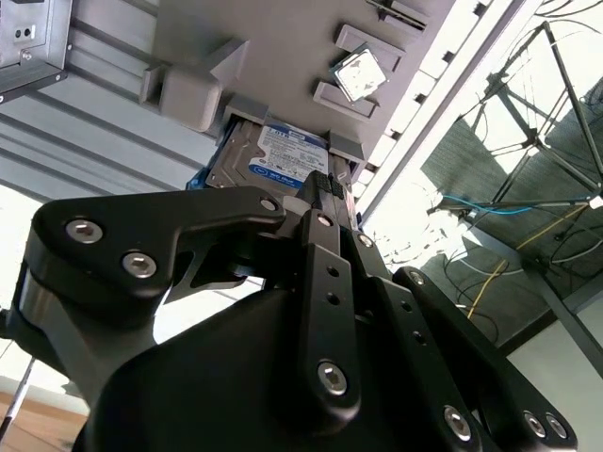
the grey fixture at (189, 94) to the disk at (281, 155) straight line (cm): 9.6
point (578, 153)–point (578, 386) distance (cm): 87.9
depth excess of point (30, 120) over the grey fixture at (189, 94) (cm): 16.3
depth of the disk at (281, 155) (cm): 28.4
